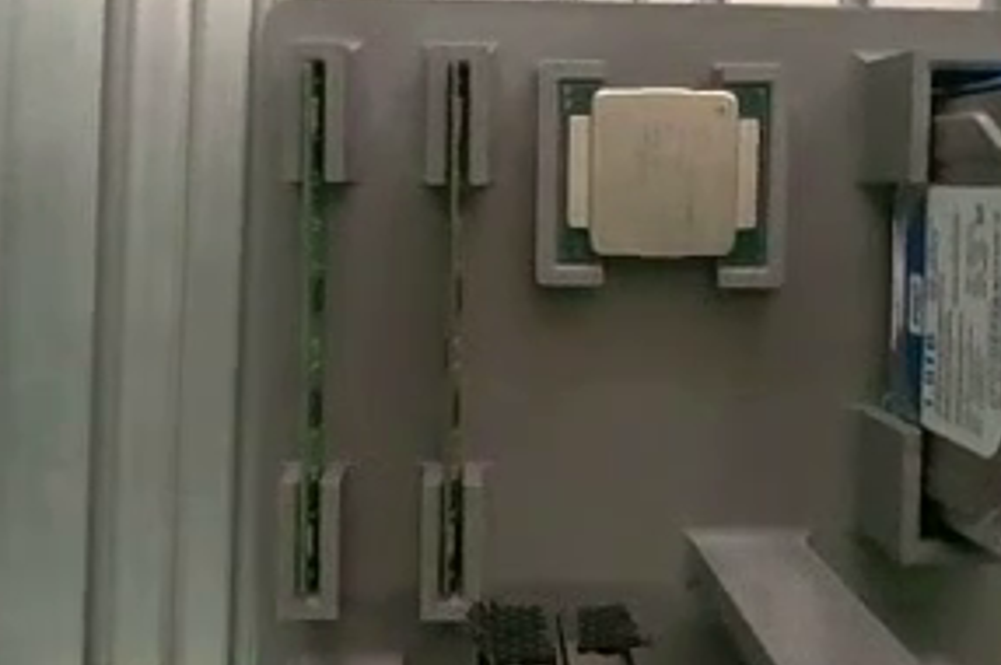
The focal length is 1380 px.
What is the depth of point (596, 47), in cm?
36.9
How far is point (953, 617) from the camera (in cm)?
37.6
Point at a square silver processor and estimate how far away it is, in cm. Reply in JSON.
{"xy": [659, 155], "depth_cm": 35.5}
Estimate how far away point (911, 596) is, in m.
0.375
